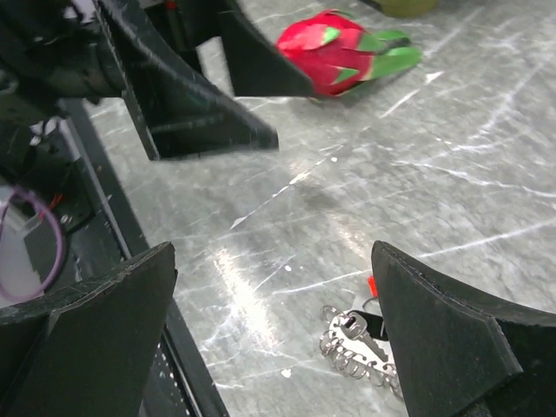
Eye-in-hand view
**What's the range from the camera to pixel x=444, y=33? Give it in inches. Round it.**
17

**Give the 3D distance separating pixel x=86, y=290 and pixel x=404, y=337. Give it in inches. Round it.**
4

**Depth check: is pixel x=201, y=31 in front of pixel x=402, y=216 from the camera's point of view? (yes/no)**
yes

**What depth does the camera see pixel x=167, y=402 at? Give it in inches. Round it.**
14

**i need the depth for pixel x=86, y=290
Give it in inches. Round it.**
4

